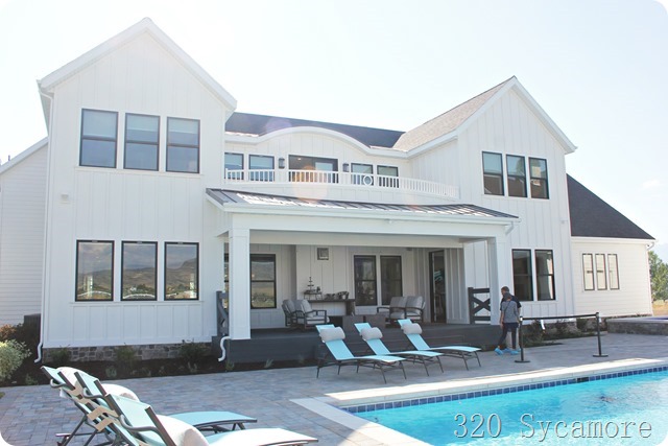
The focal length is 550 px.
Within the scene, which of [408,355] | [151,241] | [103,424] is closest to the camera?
[103,424]

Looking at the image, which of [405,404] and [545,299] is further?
[545,299]

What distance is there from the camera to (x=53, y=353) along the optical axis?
479 inches

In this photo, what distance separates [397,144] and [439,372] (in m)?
13.0

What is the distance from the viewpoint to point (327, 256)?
1734cm

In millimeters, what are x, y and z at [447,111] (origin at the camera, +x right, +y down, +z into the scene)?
(4472, -4411, 21703)

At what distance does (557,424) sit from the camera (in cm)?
784

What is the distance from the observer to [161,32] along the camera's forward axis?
14016 millimetres

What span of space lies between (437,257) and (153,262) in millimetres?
9404

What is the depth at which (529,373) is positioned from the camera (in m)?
10.4

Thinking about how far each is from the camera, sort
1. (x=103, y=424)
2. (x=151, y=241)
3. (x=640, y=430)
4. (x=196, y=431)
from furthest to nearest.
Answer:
(x=151, y=241), (x=640, y=430), (x=103, y=424), (x=196, y=431)

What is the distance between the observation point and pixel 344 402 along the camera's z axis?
26.8ft

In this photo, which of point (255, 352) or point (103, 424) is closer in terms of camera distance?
point (103, 424)

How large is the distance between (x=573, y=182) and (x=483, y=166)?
995 cm

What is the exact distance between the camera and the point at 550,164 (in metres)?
19.7

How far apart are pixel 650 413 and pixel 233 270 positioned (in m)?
8.19

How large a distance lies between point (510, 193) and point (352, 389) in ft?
38.0

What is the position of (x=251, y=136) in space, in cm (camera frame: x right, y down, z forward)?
(-260, -272, 1723)

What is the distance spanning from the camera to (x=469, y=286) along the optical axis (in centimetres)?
1720

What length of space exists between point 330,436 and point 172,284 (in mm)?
8470

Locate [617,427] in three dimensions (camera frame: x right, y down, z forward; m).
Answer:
(3.94, 2.85, 7.65)

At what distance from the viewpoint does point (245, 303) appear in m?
12.2
